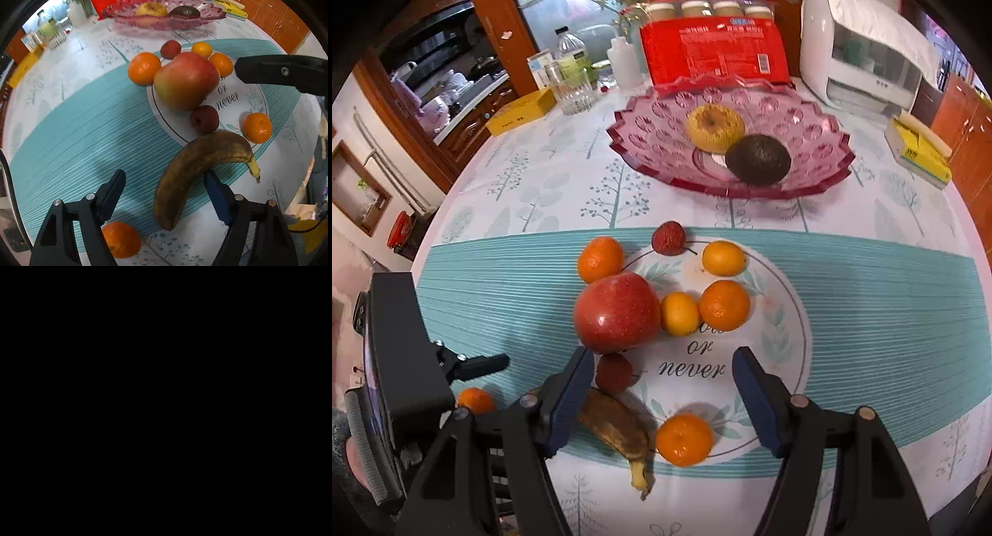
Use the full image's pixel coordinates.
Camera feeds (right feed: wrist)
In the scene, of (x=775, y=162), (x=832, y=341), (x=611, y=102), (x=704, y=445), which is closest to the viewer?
(x=704, y=445)

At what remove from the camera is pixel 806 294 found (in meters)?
0.203

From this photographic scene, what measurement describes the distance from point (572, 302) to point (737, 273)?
15.8 cm

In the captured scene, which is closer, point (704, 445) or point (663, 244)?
point (704, 445)

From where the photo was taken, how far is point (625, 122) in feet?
0.828

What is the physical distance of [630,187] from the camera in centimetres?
28.6

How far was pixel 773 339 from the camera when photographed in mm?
193

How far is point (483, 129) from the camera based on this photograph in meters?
1.024

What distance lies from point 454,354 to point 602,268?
156 millimetres

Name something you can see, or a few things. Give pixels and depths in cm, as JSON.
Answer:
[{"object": "printed circle", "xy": [785, 289], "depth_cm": 20.8}]

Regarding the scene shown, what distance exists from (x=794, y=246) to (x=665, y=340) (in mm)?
154

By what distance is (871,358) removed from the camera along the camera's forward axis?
166 millimetres

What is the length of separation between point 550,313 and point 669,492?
20.0 cm

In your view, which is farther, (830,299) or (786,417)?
(830,299)

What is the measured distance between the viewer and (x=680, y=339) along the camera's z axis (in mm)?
206

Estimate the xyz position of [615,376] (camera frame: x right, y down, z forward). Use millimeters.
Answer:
(-35, 69, 177)

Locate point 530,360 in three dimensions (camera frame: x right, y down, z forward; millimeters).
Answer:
(-130, 76, 216)

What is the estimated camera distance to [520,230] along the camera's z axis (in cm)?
29.0
